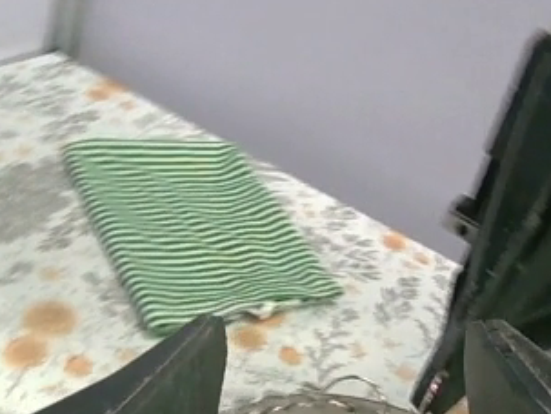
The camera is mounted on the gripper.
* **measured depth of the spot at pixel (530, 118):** 22.5cm.
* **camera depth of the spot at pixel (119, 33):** 97.7cm.
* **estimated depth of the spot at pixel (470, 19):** 75.9cm.
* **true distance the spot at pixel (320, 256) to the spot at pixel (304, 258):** 4.0cm.
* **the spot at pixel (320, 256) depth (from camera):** 74.5cm.
